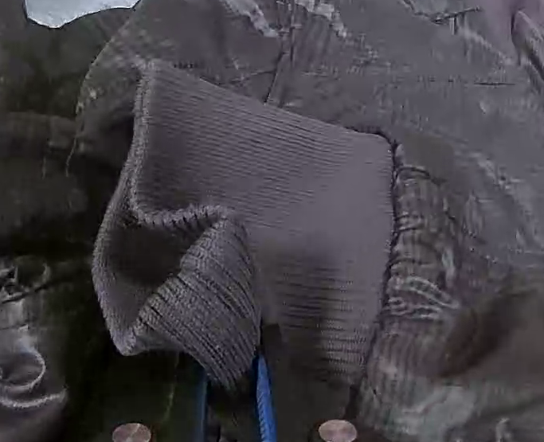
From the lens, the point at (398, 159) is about 17.1cm away.
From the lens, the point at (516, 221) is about 18.1cm away.
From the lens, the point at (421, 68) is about 20.7cm away.
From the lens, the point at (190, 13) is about 17.7cm away.
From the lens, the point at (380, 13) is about 21.8cm away.
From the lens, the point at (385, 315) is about 14.3cm away.
